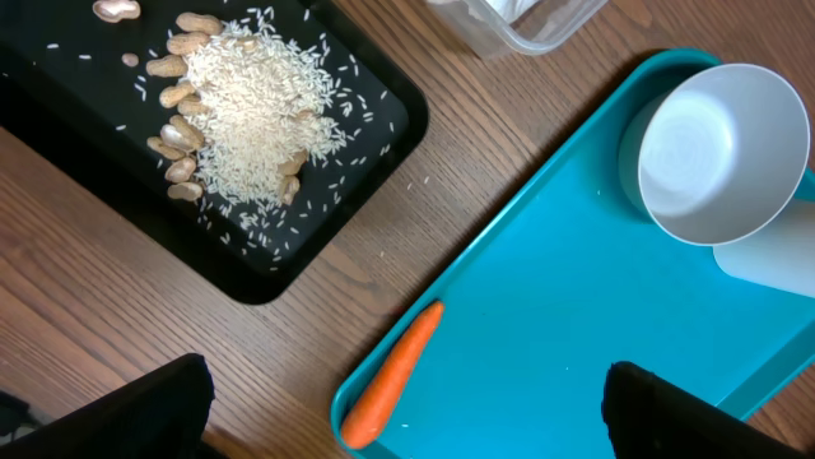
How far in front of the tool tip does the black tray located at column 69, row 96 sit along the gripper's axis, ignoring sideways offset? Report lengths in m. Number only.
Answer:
0.216
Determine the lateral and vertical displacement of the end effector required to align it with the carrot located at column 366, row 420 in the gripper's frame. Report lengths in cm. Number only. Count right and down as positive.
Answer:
[-3.3, 20.1]
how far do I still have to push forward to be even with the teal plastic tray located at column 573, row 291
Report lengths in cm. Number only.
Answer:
21.2
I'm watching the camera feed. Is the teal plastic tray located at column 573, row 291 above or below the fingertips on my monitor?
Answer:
above
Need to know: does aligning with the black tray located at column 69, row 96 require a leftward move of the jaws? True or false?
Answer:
true
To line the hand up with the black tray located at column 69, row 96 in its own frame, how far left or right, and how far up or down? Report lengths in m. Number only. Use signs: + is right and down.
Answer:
[-0.229, -0.032]
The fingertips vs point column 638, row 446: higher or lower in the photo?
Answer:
higher
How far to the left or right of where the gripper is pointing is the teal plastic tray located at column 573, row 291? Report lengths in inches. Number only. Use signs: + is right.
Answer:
5.4
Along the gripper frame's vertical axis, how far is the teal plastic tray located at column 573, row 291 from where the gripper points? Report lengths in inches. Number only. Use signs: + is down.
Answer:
4.8
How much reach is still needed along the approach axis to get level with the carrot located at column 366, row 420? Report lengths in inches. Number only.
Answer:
6.0
